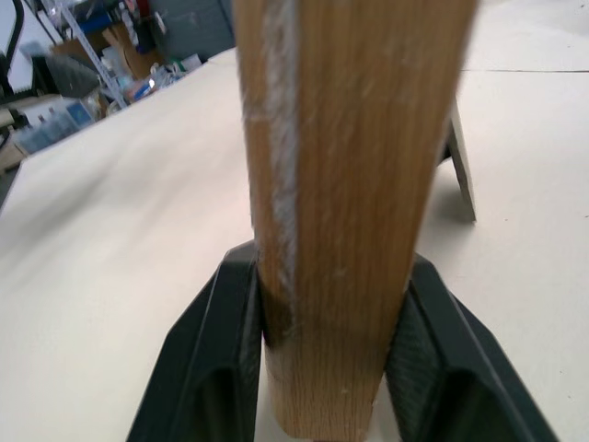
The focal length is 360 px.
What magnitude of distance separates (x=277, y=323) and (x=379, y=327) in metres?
0.019

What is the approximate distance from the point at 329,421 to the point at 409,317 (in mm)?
44

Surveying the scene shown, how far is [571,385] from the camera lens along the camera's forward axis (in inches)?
3.78

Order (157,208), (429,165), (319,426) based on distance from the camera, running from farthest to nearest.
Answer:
(157,208)
(319,426)
(429,165)

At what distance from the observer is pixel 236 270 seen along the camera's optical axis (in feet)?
0.226

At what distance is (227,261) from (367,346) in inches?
1.25

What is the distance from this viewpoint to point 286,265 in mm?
61

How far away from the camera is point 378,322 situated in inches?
2.61

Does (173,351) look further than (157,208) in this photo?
No

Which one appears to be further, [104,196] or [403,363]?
[104,196]

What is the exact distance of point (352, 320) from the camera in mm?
66

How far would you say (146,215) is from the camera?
10.60 inches

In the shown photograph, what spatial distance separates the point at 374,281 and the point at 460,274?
0.088m

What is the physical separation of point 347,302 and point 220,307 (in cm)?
2.2

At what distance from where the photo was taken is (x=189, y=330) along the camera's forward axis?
6.0 cm

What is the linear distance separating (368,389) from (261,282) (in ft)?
0.121

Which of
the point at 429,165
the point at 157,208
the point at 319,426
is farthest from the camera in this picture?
the point at 157,208

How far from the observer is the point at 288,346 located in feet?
0.237

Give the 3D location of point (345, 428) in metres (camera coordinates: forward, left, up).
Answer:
(0.093, -0.014, -0.054)

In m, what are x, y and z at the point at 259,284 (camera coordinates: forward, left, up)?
(0.070, 0.006, -0.012)

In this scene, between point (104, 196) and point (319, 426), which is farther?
point (104, 196)

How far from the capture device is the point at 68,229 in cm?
31.0

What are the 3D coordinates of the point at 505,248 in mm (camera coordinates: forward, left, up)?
(136, -81, -10)
